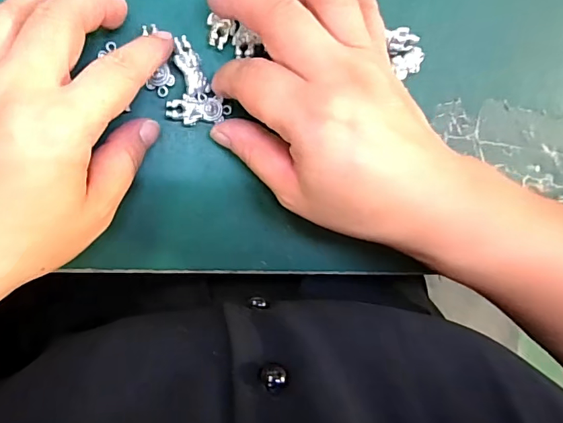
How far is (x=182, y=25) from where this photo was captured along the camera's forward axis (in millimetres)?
234

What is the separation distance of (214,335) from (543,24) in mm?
259

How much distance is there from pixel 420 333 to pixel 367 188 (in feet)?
0.21

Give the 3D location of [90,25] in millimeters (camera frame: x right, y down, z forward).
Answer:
(-82, -80, 189)

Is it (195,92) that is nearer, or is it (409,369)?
(409,369)

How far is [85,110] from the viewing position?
6.69 inches

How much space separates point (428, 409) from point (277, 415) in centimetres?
5.7

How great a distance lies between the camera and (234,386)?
158 mm

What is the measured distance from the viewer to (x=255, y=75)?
199mm

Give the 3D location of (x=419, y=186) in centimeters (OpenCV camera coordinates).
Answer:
(5.6, -1.0, 20.4)

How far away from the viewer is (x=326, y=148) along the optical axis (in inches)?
7.32

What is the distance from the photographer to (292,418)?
150 mm

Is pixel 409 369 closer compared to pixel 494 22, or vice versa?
pixel 409 369

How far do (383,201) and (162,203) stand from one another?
0.11 metres

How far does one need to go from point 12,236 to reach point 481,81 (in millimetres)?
261

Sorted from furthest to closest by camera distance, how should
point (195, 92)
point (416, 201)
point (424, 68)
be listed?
point (424, 68), point (195, 92), point (416, 201)

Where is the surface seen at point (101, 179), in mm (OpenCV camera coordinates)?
(-79, -14, 193)

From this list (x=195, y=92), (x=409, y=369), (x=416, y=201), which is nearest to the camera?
(x=409, y=369)

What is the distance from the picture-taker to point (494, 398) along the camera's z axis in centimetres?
18.0

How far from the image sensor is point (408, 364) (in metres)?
0.19

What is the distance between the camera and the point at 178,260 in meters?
0.24

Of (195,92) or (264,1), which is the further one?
(195,92)
